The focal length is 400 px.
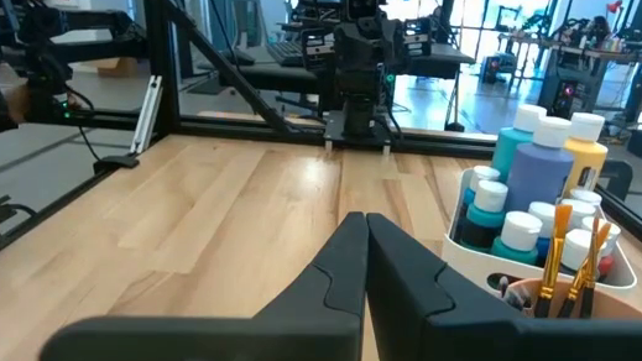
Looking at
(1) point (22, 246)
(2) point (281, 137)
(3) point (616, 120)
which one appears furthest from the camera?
(3) point (616, 120)

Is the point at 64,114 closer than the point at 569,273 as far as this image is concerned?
No

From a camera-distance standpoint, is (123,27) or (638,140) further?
(638,140)

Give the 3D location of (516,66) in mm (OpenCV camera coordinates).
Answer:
(2338, -1365, 4709)

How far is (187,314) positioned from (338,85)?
497 millimetres

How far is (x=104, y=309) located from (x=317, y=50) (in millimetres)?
411

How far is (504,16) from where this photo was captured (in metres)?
4.560

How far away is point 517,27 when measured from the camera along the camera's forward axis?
4.551 m

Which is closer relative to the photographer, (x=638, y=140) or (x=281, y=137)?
(x=281, y=137)

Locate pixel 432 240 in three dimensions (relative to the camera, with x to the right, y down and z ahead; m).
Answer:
(0.132, 0.071, 0.469)

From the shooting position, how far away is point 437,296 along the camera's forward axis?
63mm

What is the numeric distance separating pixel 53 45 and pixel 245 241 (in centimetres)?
58.8

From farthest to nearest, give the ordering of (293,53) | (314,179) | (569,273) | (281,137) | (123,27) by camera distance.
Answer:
1. (293,53)
2. (123,27)
3. (281,137)
4. (314,179)
5. (569,273)

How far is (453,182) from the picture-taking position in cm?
63.6

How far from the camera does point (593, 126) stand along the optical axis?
0.369 m

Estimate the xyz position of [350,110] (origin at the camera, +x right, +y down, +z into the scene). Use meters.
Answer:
(0.055, -0.128, 0.737)

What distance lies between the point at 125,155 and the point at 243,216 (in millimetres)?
282

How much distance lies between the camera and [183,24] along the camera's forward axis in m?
0.691

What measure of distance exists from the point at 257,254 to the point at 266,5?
4.739 metres

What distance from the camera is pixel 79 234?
1.441 feet

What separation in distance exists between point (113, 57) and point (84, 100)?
123 mm

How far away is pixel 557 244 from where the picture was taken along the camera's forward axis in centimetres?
18.6

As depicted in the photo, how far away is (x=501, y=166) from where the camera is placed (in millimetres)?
403
